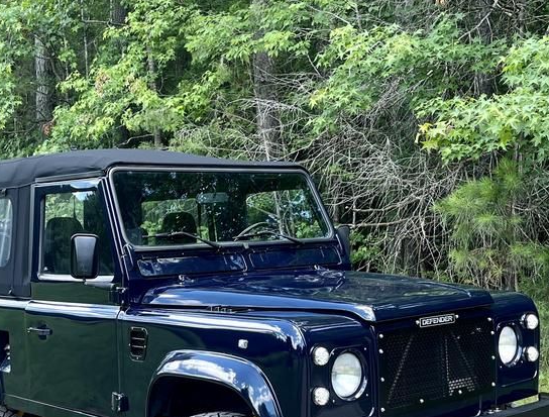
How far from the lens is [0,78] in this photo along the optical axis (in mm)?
15000

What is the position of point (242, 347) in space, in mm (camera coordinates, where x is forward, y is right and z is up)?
(3684, -140, -613)

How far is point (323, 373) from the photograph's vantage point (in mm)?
3488

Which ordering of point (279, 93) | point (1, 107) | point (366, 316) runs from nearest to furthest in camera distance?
point (366, 316) < point (279, 93) < point (1, 107)

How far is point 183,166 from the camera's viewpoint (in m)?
4.87

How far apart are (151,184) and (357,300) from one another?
4.77 feet

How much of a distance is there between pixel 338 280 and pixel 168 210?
3.35ft

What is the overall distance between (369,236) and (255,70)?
3.01m

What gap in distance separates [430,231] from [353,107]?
182 cm

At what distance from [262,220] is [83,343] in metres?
1.31

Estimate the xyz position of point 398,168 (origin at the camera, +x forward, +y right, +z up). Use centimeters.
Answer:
(1024, 145, 46)

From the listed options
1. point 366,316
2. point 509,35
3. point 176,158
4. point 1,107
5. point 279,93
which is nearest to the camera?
point 366,316

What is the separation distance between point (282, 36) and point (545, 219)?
12.7 feet

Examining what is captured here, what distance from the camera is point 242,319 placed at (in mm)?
3781

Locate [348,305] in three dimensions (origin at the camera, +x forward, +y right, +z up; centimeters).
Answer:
(377, 33, -43)

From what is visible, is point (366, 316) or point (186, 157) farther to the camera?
point (186, 157)

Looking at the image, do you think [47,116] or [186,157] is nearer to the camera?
[186,157]

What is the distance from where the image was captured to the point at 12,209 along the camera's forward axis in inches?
203

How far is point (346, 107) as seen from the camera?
32.3ft

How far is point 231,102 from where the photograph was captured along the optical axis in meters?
12.4

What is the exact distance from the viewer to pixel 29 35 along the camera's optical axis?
1531cm

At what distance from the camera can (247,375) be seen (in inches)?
142

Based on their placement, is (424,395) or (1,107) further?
(1,107)
